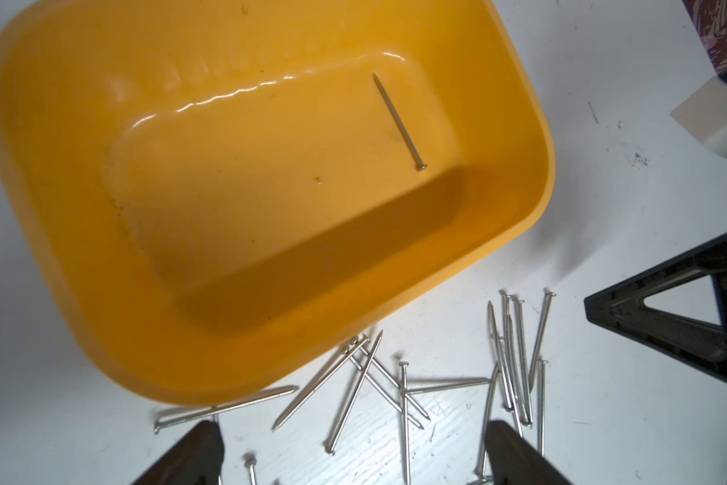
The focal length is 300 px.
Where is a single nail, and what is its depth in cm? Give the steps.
Pixel: (399, 122)
Edge pixels: (373, 77), (423, 169)
Size in the image = sqrt((423 - 373)^2 + (169 - 77)^2) = 105 px
Physical size: about 7.3 cm
Depth = focal length * physical size / size in the image = 300 * 7.3 / 105 = 20.9 cm
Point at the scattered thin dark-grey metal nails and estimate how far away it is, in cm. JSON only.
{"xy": [406, 409], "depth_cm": 19.3}
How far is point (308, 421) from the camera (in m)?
0.18
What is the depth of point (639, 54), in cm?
31.8
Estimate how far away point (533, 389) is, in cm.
23.0
